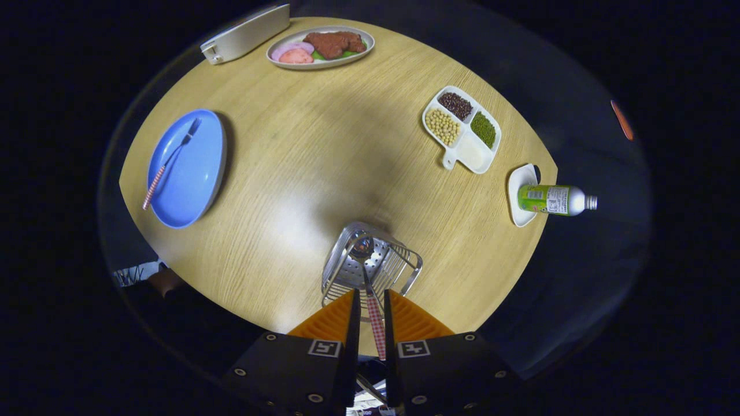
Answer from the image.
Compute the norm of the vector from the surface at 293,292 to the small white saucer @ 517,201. 43.7 cm.
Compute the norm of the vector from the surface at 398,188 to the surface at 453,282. 21.5 cm.
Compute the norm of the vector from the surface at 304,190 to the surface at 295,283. 15.3 cm.
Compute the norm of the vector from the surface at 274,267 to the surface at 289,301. 6.8 cm.
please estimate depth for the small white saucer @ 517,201 29.7 cm.
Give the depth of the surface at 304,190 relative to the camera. 23.5 cm.
